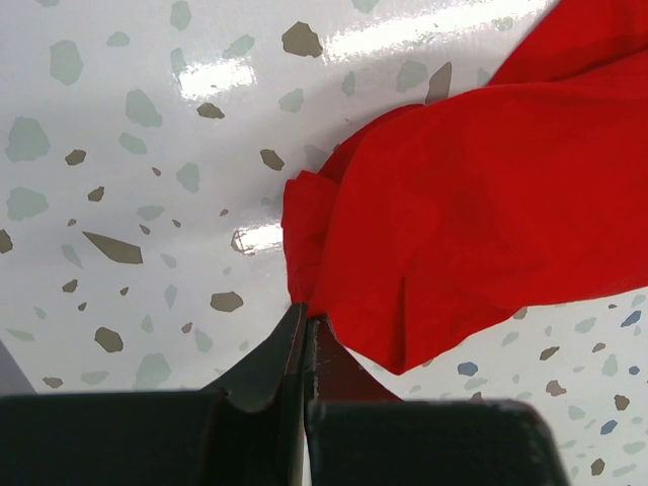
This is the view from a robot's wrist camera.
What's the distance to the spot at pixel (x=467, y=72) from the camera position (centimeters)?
20.1 cm.

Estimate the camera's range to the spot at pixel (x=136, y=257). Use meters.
0.220 m.

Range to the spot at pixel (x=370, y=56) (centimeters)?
19.4 cm.

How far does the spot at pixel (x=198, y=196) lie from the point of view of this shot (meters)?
0.211 m.

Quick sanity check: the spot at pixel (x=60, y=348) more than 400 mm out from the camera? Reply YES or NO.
NO.

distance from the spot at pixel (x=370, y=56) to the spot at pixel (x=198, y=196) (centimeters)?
11.4 cm.

